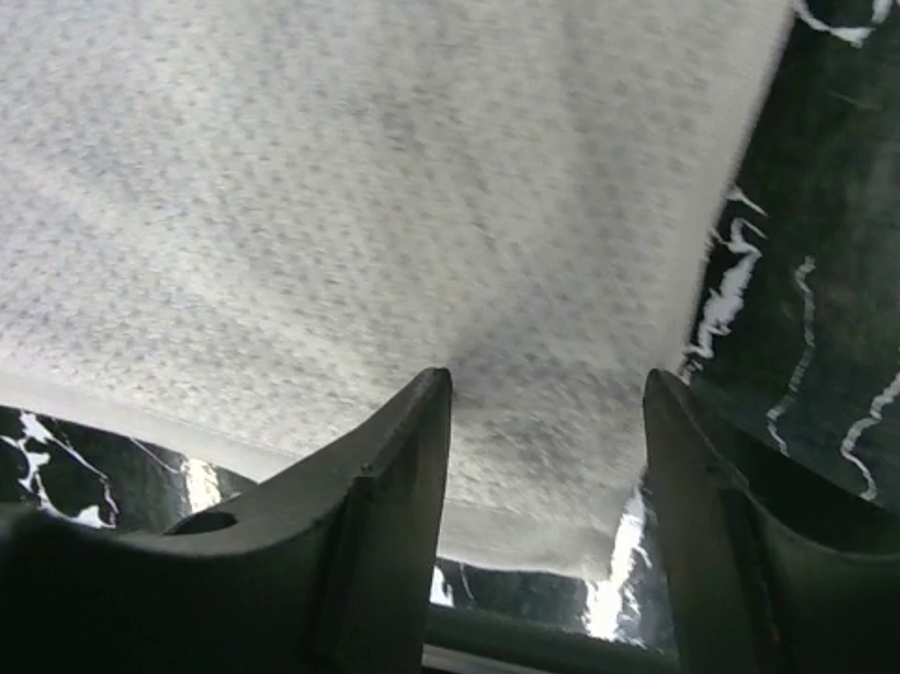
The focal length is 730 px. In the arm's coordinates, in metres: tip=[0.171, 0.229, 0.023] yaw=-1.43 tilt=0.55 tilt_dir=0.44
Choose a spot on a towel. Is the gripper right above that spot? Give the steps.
Towel: at (321, 118)
Going straight down, the gripper lands at: (553, 373)
Gap right in the picture ≈ -0.046 m
Gap up in the picture ≈ 0.054 m
Picture right, in the arm's axes = (cos(yaw), sin(yaw)) = (cos(-1.43), sin(-1.43)) = (0.140, -0.990)
Picture up, in the arm's axes = (-sin(yaw), cos(yaw)) = (0.990, 0.140)
Move = gap right × picture right + gap up × picture up = -0.046 × (0.140, -0.990) + 0.054 × (0.990, 0.140) = (0.047, 0.053) m
Target = tip + move = (0.171, 0.229) + (0.047, 0.053) = (0.218, 0.282) m
Distance to move = √(0.047² + 0.053²) = 0.071 m
Lined up (within 0.02 m)? 0.071 ≥ 0.02, so no
